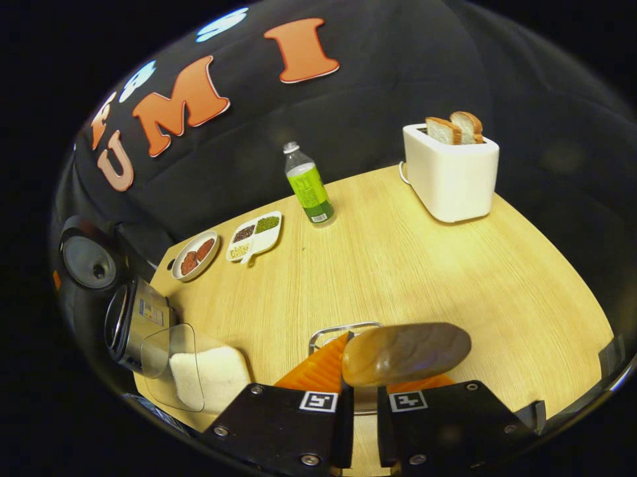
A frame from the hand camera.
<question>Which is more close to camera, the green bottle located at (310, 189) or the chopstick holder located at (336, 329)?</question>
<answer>the chopstick holder</answer>
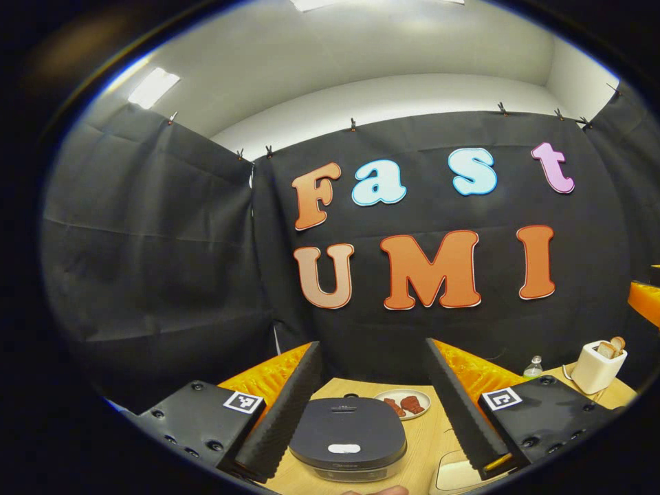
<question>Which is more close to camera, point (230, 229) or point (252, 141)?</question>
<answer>point (230, 229)</answer>
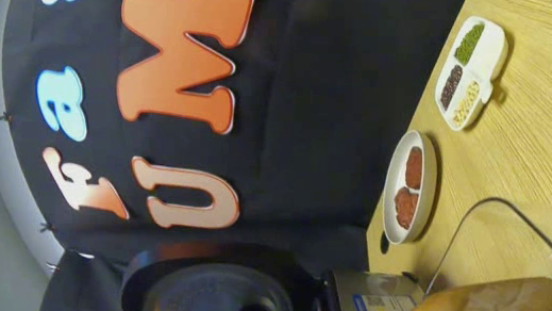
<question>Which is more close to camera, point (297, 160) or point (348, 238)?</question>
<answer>point (297, 160)</answer>
